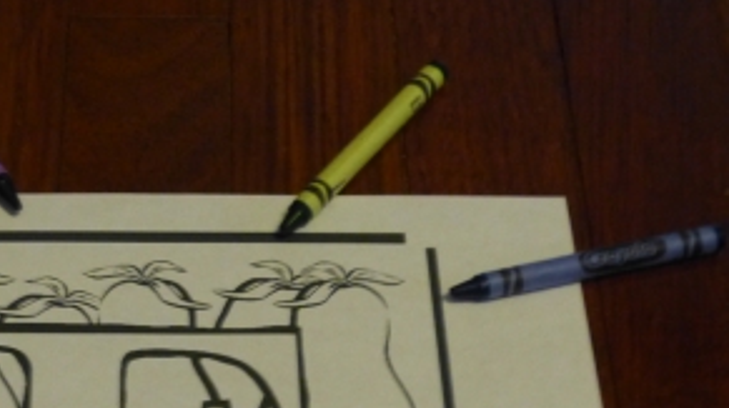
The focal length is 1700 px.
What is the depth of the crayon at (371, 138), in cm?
56.1
